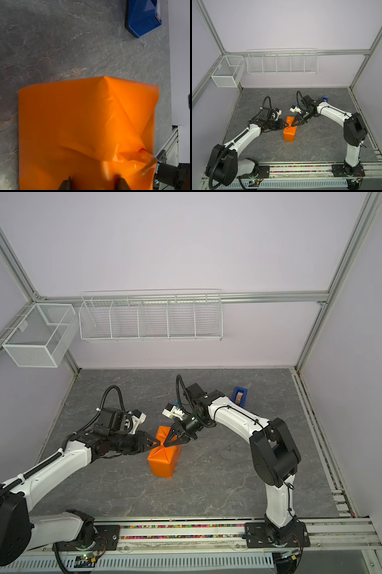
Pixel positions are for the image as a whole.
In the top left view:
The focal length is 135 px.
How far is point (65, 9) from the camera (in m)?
0.21
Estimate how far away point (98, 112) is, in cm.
7.6
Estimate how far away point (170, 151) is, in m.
0.62
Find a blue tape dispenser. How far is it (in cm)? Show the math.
Position in the image: (143, 14)
Edge pixels: (125, 15), (160, 16)
Apparent size = sqrt((160 - 125)^2 + (16 - 15)^2) = 35 px
True size: about 7.5 cm
Distance = focal length * true size / apparent size = 135 * 7.5 / 35 = 28.9 cm
